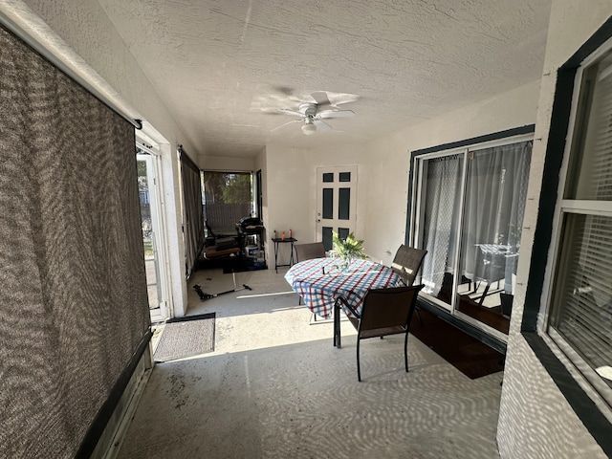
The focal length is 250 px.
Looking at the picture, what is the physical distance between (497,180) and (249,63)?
8.22 feet

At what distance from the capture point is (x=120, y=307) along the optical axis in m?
1.53

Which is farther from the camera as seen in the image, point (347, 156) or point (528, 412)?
point (347, 156)

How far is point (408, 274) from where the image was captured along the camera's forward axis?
281 centimetres

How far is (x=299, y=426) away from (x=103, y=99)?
224 cm

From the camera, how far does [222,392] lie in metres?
1.89

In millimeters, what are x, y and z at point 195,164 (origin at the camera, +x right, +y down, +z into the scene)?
(-2284, -1335, 5203)

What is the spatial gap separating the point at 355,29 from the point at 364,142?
3.21 m

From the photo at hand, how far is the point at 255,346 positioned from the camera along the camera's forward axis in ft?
8.04

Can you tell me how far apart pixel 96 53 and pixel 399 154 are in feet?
11.4

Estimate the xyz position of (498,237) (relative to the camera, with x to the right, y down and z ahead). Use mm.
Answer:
(1915, 81, 2500)

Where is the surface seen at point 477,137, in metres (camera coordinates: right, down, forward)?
(1.75, -0.94, 2.56)

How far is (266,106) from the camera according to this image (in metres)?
2.68

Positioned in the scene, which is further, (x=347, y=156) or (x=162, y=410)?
(x=347, y=156)

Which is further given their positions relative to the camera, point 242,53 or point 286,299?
point 286,299

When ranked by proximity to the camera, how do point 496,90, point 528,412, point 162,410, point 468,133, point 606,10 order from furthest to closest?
1. point 468,133
2. point 496,90
3. point 162,410
4. point 528,412
5. point 606,10

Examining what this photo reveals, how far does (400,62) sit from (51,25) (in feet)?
6.10

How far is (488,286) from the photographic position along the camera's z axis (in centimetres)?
265

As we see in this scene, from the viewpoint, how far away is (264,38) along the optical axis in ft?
4.96

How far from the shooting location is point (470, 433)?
1.58 meters

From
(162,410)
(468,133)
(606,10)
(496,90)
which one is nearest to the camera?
(606,10)

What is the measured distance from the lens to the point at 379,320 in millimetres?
1965

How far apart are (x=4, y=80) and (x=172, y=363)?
220 centimetres
